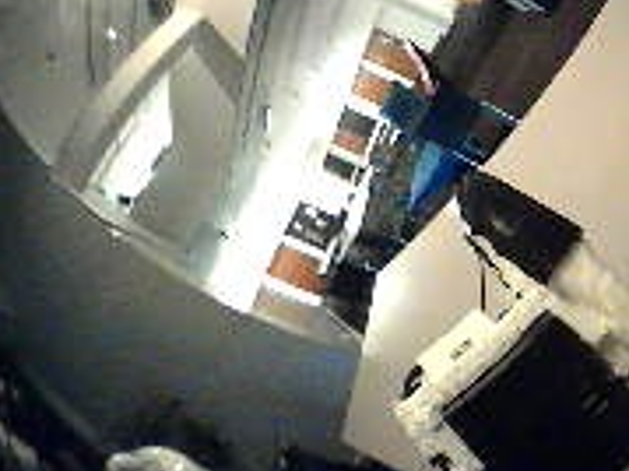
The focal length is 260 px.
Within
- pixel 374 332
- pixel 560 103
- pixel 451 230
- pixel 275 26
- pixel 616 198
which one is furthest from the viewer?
pixel 275 26

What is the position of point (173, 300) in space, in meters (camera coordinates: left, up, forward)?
(1.157, -0.574, 2.176)

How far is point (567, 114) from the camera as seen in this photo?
1.178 feet

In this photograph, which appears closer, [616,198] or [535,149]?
[616,198]

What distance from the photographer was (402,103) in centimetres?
280.0

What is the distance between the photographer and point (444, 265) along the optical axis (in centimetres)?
76.9

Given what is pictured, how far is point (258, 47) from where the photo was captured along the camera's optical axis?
3.21 metres

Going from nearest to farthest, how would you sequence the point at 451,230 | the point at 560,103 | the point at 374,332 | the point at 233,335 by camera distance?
the point at 560,103, the point at 451,230, the point at 374,332, the point at 233,335

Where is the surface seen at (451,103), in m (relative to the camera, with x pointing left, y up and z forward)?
(-0.915, 0.871, 1.487)

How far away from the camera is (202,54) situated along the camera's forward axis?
3.22 metres

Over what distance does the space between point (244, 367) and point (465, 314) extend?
1982mm

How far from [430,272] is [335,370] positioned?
1.66 m

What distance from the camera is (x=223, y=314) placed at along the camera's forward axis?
2.20m

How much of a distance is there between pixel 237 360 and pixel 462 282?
1.99 metres

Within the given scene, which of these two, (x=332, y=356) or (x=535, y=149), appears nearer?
(x=535, y=149)

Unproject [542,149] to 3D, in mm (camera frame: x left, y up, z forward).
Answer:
(-508, 167, 435)

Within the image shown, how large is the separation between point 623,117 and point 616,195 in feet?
0.47

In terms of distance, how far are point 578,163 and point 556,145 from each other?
0.09 metres

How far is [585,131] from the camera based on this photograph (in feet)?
1.00

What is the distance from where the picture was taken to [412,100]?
2.73 meters

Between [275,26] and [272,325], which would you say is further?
[275,26]

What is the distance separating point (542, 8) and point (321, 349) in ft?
11.75

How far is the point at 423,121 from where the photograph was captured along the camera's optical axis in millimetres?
1594
